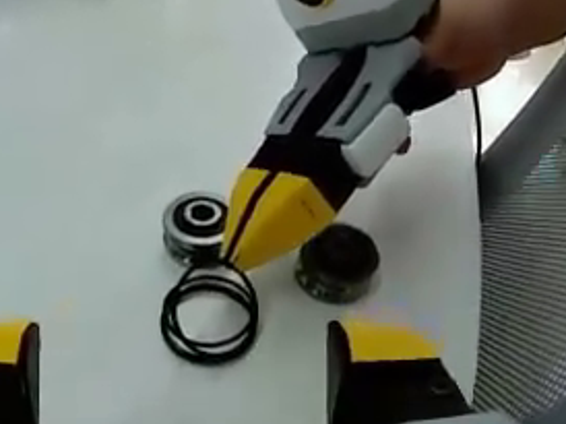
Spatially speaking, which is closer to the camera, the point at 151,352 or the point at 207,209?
the point at 151,352

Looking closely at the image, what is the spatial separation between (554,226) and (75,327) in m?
0.288

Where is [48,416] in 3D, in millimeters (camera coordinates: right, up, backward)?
(-91, -92, -151)

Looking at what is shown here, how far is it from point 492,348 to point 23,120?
372 millimetres

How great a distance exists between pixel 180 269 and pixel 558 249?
0.755ft

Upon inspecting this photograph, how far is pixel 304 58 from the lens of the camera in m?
0.249

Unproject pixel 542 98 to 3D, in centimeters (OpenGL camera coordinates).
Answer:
(21.2, 7.7, -29.8)

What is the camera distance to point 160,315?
0.663 feet

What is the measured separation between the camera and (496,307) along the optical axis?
0.248 m

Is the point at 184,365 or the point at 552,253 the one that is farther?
the point at 552,253

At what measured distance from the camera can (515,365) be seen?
0.669 feet

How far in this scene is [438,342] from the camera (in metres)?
0.210

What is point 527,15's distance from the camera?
228mm

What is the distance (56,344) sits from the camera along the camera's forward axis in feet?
0.584

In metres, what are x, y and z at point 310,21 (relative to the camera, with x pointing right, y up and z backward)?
(0.017, 0.098, -0.214)

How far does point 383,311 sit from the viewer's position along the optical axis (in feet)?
0.728

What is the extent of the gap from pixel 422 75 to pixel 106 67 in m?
0.327

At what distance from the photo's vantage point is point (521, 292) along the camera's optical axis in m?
0.244

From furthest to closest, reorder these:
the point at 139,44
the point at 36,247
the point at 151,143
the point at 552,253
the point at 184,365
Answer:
the point at 139,44
the point at 151,143
the point at 552,253
the point at 36,247
the point at 184,365

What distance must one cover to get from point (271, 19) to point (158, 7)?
17.0 cm

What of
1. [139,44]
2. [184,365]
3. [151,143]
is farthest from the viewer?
[139,44]

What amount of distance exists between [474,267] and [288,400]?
0.141 metres

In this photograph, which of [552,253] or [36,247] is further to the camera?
[552,253]
